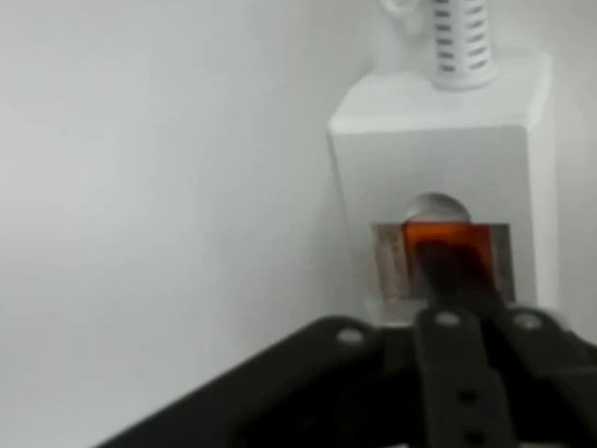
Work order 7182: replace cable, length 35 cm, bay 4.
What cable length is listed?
35 cm
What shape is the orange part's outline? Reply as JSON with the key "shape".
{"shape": "rectangle"}
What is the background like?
It is a plain, pale grey-white surface.
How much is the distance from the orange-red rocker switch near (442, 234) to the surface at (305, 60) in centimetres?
6.7
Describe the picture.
A dark gripper reaches toward an orange part set in the end of a white device, against a pale background.
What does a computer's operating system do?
It manages the computer's hardware and lets other programs run.
